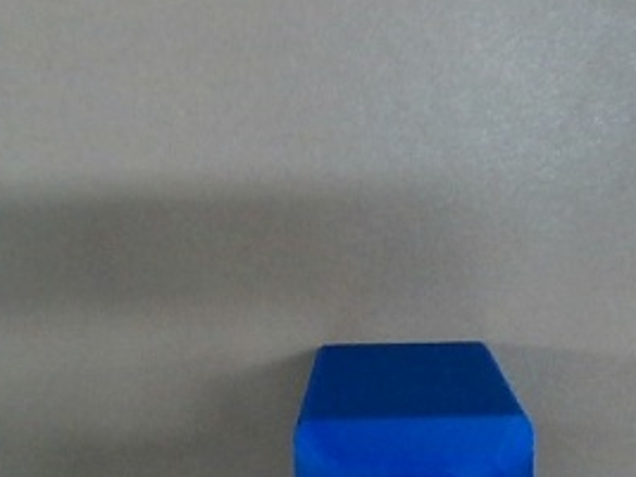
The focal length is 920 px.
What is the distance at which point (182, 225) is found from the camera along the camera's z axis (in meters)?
0.24

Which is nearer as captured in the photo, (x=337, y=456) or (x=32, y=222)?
(x=337, y=456)

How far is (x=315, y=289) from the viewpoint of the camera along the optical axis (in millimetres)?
239

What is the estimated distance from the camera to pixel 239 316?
241 mm

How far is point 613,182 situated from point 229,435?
11.8cm

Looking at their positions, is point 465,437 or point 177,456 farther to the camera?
point 177,456

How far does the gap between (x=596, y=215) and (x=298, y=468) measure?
0.358ft

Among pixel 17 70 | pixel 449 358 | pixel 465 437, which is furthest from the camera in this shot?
pixel 17 70

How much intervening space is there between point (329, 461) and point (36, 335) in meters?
0.11

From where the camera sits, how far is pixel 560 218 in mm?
233

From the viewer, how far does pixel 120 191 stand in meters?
0.24

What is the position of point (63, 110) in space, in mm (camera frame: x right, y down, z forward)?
(-64, -33, 240)

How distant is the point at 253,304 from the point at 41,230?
0.06 m

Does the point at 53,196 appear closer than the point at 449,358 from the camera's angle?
No

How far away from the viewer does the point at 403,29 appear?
0.764 feet

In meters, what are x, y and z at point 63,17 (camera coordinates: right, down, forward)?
(-0.064, -0.056, 0.238)

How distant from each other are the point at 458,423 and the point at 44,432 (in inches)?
4.92

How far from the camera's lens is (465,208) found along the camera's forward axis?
0.23 m

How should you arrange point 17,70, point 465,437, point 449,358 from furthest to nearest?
point 17,70
point 449,358
point 465,437

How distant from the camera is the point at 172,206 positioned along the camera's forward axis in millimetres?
240

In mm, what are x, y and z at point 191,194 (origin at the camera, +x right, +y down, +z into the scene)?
(-31, -12, 239)

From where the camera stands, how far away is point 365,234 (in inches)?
9.34

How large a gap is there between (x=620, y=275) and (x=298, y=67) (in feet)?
0.33
